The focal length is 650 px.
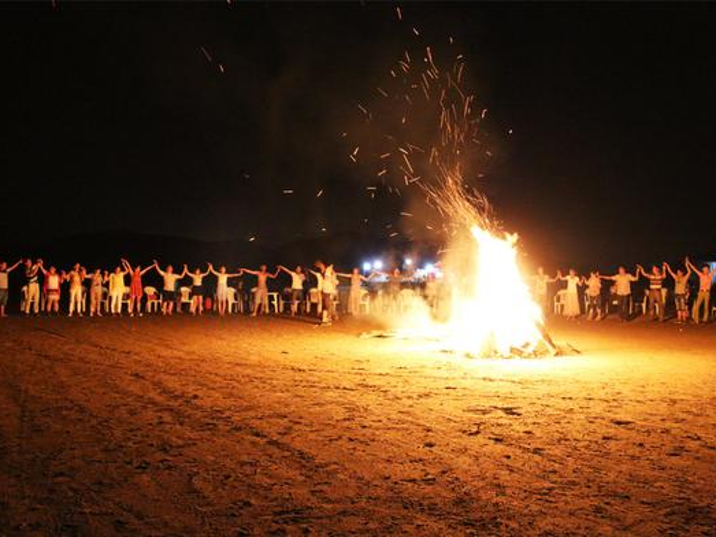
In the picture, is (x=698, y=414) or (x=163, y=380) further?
(x=163, y=380)

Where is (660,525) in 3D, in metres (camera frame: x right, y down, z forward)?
(2.07, 1.76, 4.47)

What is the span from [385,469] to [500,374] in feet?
18.9

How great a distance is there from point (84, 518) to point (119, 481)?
0.77 m

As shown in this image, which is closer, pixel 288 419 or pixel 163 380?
pixel 288 419

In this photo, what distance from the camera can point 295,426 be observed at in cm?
718

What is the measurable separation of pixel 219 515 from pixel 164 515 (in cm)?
39

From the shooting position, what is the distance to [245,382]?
9.96 metres

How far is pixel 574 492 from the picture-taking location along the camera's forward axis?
16.8 ft

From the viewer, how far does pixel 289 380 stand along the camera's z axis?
1023 centimetres

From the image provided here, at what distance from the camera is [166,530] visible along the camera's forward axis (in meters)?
4.34

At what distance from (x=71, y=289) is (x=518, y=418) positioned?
19.4 m

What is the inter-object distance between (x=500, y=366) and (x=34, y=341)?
10440 mm

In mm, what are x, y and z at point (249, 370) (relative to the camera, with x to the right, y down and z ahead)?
(-1864, 1759, 11181)

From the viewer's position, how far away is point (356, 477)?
5.46 m

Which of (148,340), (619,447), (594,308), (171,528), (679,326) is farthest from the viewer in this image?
(594,308)

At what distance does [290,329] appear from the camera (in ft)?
64.1

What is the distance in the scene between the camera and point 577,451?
6250 millimetres

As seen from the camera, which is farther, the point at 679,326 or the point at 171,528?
the point at 679,326

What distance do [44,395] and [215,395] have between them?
2305 mm

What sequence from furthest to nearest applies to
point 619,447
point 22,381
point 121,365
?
point 121,365 > point 22,381 > point 619,447

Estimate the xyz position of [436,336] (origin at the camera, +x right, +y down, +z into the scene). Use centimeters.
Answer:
(213, 186, 1778)

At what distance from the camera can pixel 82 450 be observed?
244 inches
